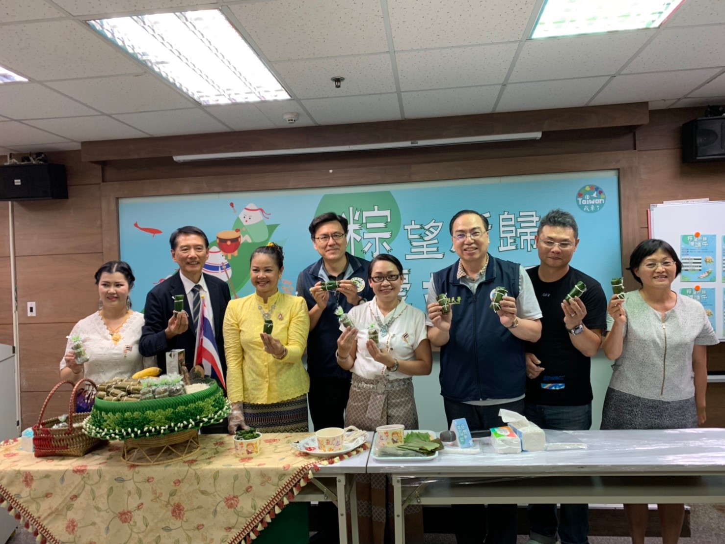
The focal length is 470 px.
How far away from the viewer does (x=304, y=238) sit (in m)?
3.91

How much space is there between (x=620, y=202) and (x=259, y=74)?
2.80 metres

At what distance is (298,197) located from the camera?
391cm

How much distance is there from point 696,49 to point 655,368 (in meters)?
1.76

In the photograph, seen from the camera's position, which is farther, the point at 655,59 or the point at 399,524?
the point at 655,59

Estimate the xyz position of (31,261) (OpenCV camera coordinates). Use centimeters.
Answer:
(-294, -9, 419)

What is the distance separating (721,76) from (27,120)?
15.3ft

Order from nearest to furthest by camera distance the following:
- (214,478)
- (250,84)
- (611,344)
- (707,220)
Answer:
(214,478) < (611,344) < (250,84) < (707,220)

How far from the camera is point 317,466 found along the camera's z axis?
1.89 metres

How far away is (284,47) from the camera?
7.77ft

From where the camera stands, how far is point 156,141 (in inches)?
151

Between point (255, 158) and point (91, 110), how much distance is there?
1207 mm

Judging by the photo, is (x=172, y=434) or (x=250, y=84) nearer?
(x=172, y=434)

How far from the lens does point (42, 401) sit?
408 cm

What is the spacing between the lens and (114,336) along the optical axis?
2515mm

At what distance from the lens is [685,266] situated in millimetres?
3446

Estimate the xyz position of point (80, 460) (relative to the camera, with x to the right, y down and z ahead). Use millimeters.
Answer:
(-1198, 800, 2009)

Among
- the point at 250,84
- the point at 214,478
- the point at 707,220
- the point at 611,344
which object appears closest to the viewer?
the point at 214,478

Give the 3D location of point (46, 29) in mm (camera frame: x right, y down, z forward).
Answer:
(-1408, -1081, 2109)

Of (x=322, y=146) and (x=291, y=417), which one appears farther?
(x=322, y=146)

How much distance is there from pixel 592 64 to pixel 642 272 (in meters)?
1.24

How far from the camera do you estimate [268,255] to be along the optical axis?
2472mm

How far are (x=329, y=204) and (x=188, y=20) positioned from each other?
189 cm
